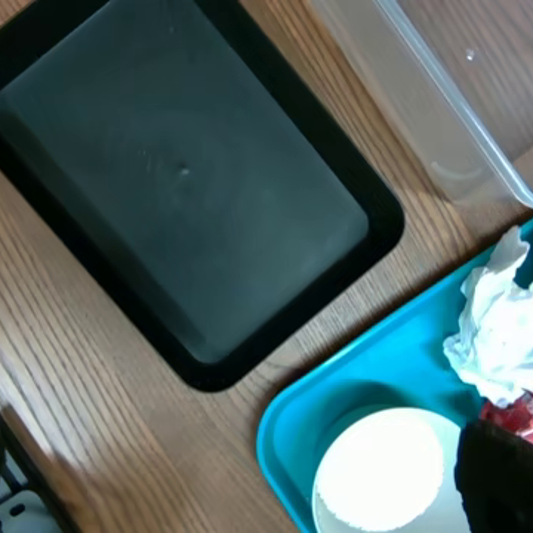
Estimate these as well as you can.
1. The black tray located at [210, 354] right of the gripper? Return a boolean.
false
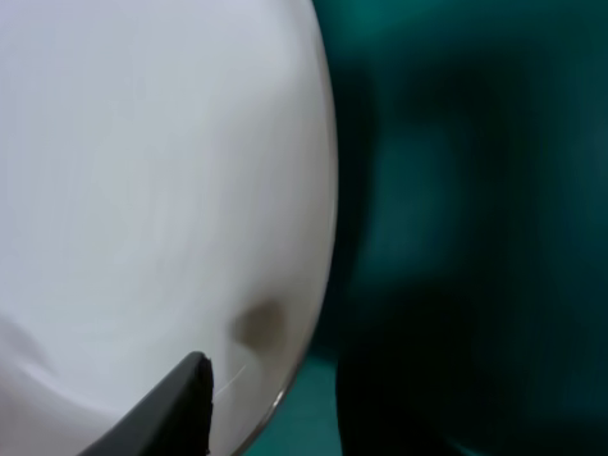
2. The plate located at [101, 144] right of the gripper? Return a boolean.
false
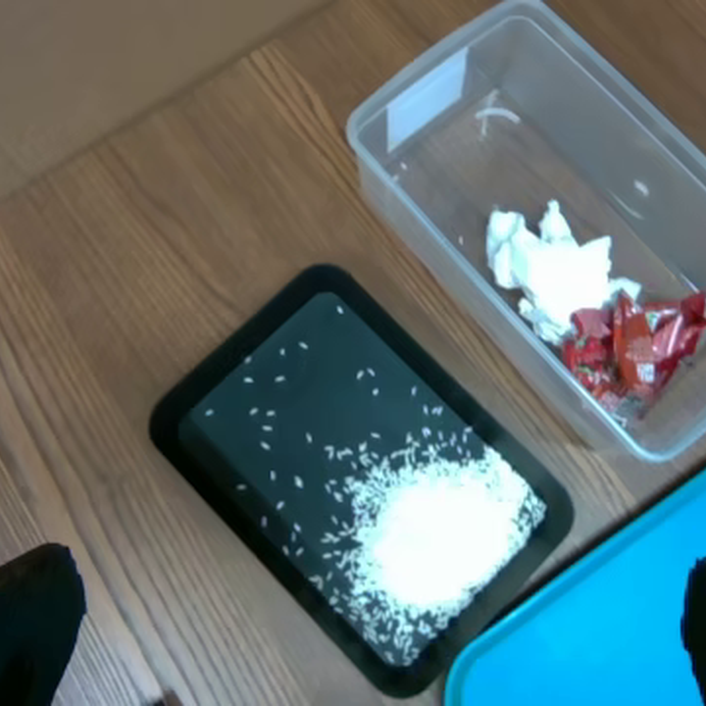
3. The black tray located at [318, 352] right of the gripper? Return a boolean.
false
